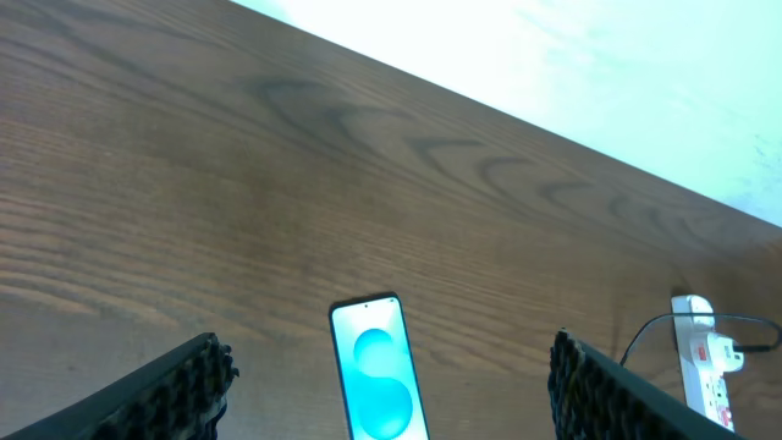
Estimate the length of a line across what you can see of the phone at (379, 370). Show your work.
True size ≈ 7.4 cm
Opposite edges: (340, 379), (413, 364)
Apparent size = √((413 − 340)² + (379 − 364)²) = 75 px
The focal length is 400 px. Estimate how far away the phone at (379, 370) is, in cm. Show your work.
Depth = focal length × true size ÷ apparent size = 400 × 7.4 ÷ 75 = 39.5 cm
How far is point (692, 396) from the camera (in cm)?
53.9
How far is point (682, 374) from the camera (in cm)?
55.7
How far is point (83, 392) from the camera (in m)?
0.296
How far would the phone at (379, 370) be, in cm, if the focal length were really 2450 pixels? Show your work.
Depth = focal length × true size ÷ apparent size = 2450 × 7.4 ÷ 75 = 241.7 cm
